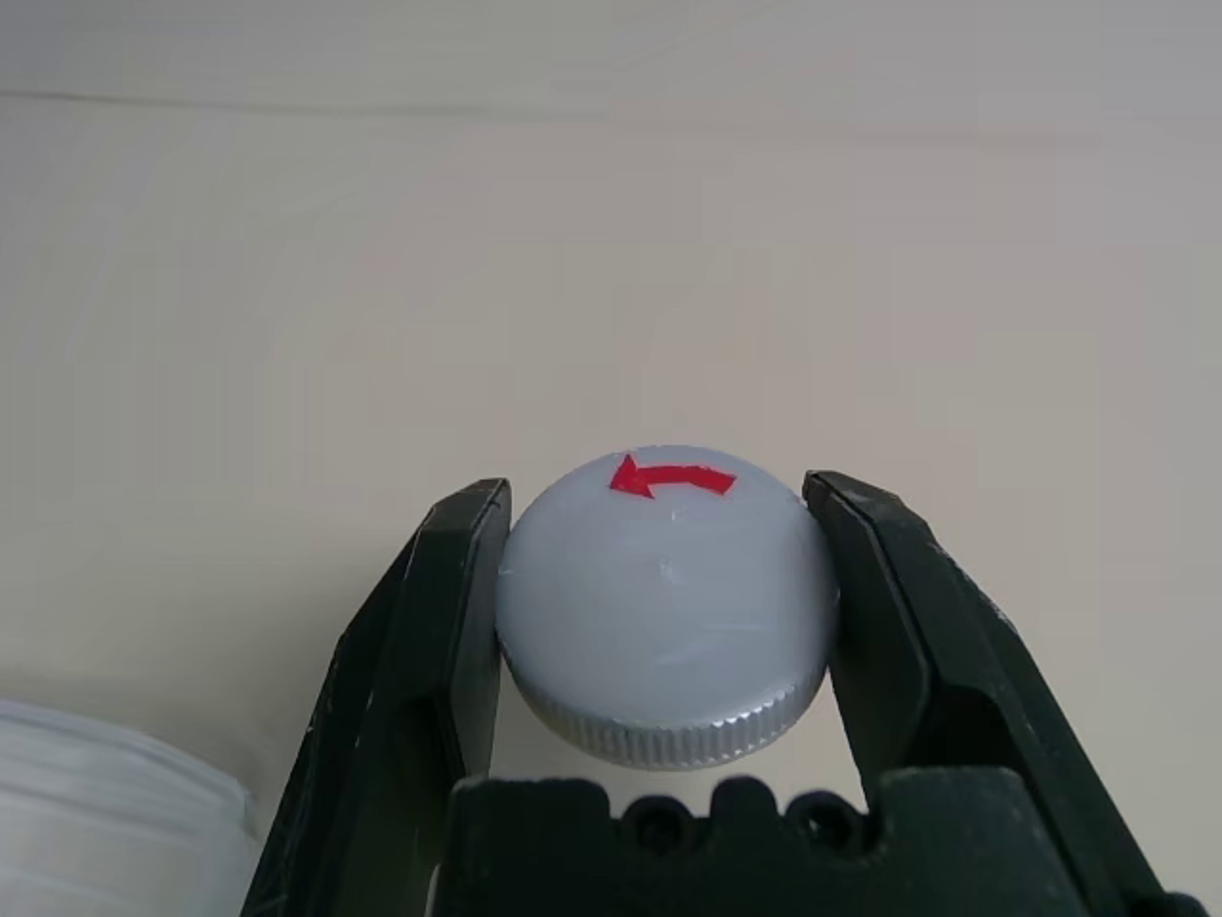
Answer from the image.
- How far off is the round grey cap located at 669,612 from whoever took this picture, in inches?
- 4.0 inches
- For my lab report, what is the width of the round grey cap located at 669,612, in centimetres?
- 4.8 centimetres
